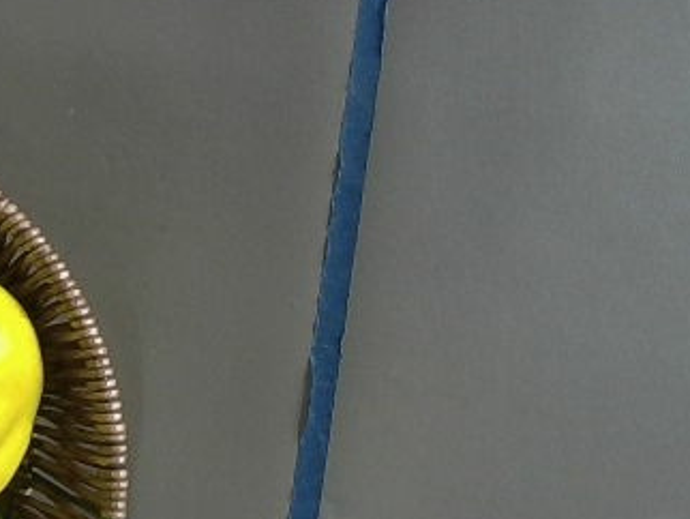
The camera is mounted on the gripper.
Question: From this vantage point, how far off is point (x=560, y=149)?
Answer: 0.344 m

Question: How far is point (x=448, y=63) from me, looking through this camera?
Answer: 0.338 m

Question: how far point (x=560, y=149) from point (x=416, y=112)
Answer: 0.050 m

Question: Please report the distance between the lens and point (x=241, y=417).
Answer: 0.341 m

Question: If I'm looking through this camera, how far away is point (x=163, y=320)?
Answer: 0.336 m

